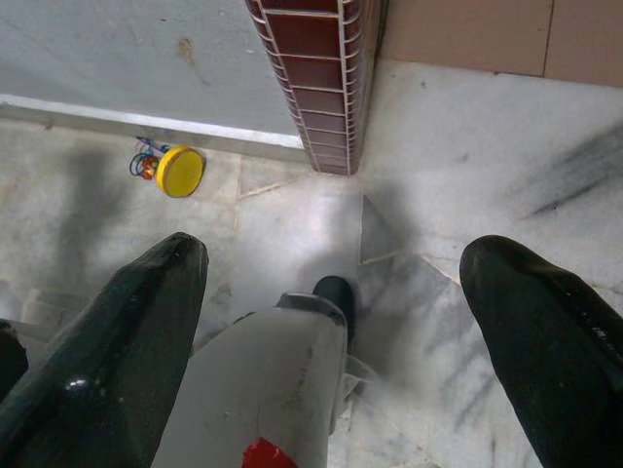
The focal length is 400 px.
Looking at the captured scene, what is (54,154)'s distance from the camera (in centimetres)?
70.6

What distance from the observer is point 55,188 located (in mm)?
700

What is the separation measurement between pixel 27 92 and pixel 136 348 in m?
0.690

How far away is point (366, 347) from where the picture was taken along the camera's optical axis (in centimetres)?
61.8

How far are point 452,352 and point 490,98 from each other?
40.1 cm

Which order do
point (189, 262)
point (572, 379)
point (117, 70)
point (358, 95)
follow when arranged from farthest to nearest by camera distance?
point (117, 70), point (358, 95), point (189, 262), point (572, 379)

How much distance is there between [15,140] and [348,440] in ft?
2.530

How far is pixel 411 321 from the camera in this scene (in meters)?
0.616

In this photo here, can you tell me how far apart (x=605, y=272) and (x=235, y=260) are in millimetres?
571

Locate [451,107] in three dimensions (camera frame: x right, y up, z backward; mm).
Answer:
(222, 192, -633)

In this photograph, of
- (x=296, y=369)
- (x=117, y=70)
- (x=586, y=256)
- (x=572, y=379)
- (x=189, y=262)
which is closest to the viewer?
(x=572, y=379)

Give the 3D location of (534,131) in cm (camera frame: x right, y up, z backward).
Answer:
(34.9, 15.1, -62.0)

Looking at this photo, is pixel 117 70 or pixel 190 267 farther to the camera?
pixel 117 70

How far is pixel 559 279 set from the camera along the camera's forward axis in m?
0.072

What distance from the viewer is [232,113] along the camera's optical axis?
50.4cm

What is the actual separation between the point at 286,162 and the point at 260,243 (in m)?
0.139

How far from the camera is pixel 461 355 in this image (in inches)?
23.78

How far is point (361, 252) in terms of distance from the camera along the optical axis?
632 millimetres

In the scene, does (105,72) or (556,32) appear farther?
(556,32)

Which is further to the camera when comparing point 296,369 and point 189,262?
point 296,369

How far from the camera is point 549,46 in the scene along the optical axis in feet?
2.063

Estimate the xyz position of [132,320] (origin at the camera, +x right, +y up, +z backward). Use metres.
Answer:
(-0.029, -0.015, -0.063)

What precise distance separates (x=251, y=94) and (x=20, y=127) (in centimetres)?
55.1
